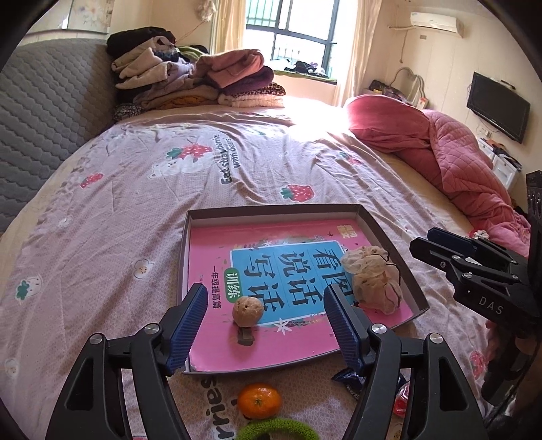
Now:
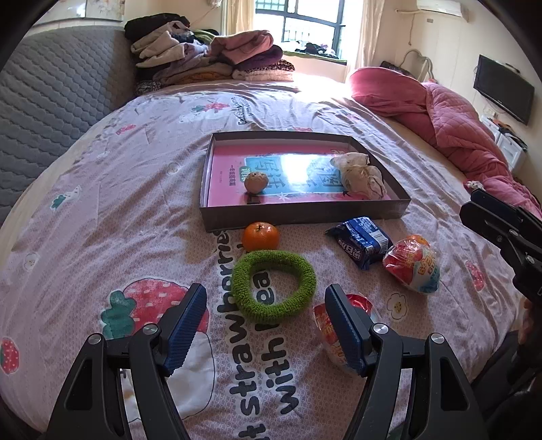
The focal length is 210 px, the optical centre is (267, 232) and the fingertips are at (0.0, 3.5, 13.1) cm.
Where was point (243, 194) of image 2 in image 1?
[231, 325]
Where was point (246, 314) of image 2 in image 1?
out of view
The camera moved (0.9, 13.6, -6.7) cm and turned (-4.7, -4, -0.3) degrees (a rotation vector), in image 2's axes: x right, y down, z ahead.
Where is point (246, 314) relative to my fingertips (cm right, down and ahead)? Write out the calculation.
Same point in image 1: out of view, so can't triangulate
Depth by eye ≈ 16.5 cm
Right of the camera ≈ -1.8 cm
Down from the camera ≈ 6.9 cm
Offset = (right, down, depth) − fingertips = (-1.8, 6.9, 16.5) − (0.0, 3.5, 13.1) = (-1.8, 3.4, 3.4) cm
Between the fingers? no
